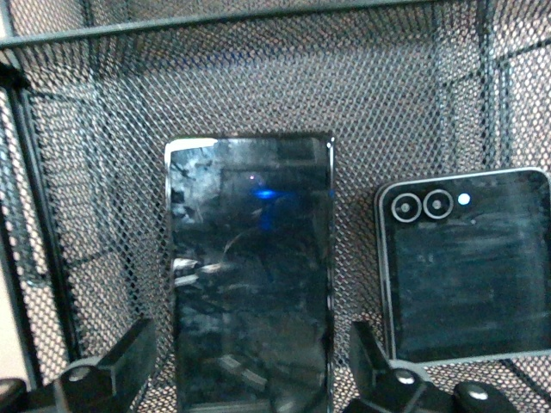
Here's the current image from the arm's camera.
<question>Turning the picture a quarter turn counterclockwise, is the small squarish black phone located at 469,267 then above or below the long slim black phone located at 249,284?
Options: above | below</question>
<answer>above</answer>
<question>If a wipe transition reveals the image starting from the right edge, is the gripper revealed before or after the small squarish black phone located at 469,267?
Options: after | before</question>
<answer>after</answer>
